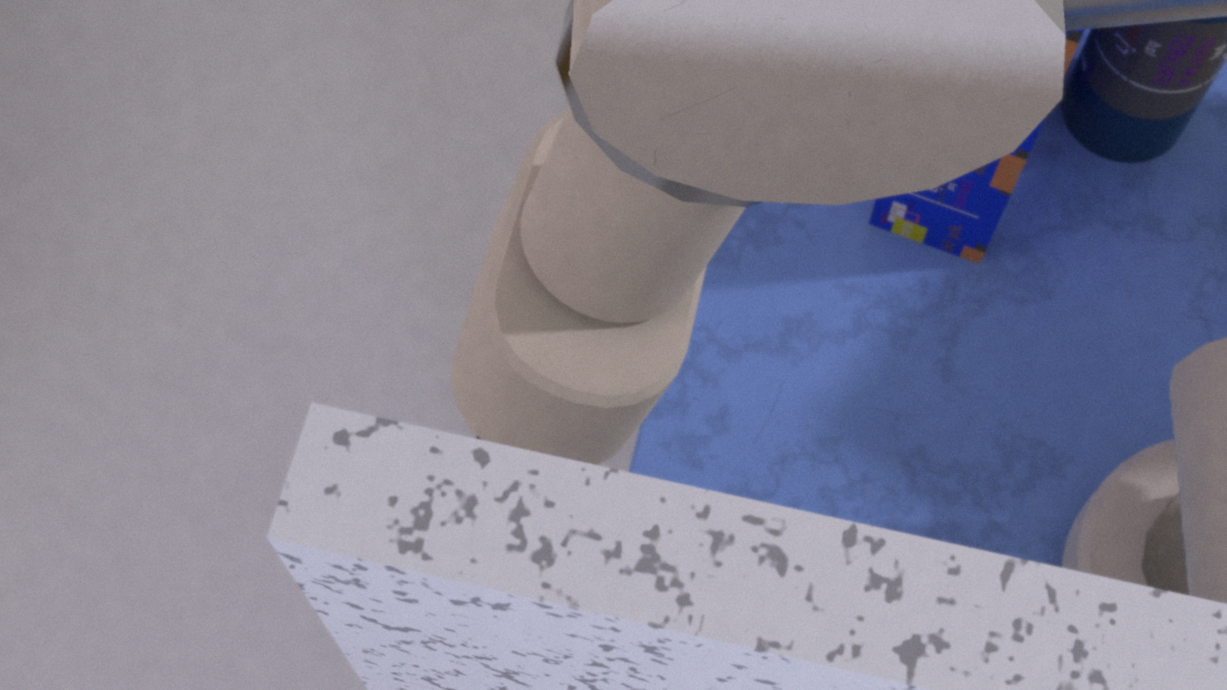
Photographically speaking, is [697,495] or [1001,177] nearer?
[697,495]

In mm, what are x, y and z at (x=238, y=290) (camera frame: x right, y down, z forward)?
(-401, -59, 1759)

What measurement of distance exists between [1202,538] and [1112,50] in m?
0.25

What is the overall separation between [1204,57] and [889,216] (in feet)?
0.50

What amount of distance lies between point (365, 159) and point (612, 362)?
4.685 ft

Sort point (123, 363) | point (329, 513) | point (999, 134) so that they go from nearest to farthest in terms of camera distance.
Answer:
point (329, 513) < point (999, 134) < point (123, 363)

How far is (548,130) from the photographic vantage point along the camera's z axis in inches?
18.37

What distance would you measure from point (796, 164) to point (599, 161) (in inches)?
2.73

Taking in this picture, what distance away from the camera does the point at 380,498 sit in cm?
22.2

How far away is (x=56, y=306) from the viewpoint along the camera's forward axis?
1752 mm

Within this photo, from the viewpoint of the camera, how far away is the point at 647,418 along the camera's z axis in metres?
0.73

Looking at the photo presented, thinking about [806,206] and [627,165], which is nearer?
[627,165]

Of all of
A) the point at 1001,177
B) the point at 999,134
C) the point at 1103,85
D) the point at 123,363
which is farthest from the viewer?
the point at 123,363

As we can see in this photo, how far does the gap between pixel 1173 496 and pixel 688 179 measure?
41.6 centimetres

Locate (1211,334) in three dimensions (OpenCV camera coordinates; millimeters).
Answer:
(274, -5, 751)

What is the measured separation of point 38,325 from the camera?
174.3 cm

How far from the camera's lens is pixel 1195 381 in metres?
0.59

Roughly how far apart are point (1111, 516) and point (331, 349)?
1167 mm

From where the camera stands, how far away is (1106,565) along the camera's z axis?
26.43 inches

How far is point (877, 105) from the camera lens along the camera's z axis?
31.2 cm

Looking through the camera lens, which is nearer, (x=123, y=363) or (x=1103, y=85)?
(x=1103, y=85)

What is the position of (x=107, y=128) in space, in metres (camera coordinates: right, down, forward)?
(-0.567, -0.243, 1.841)

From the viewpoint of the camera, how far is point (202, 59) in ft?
6.16
